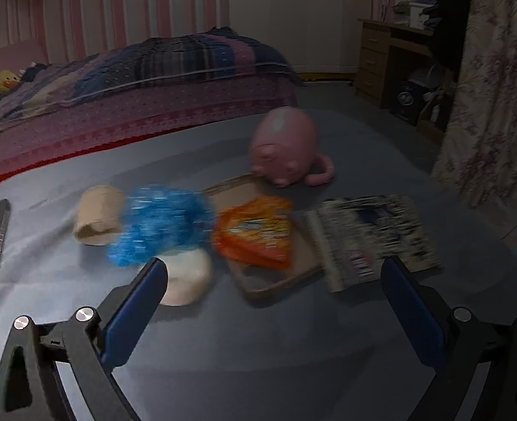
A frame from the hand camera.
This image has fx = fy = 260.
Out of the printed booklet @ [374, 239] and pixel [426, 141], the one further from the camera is pixel [426, 141].
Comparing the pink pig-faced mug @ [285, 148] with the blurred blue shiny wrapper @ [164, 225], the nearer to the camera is the blurred blue shiny wrapper.
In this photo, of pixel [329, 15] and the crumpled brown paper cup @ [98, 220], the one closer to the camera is the crumpled brown paper cup @ [98, 220].
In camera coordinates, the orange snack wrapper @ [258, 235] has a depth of 21.4 cm.
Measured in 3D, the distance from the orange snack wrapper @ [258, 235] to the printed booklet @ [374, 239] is 9.9 cm.
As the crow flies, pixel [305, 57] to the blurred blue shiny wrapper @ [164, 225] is 265.6 cm.
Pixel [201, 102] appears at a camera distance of 103.2 cm.
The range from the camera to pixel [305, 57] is 228.8 cm.
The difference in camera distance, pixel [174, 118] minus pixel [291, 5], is -85.1 cm.
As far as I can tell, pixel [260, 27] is 198.5 cm from the camera.
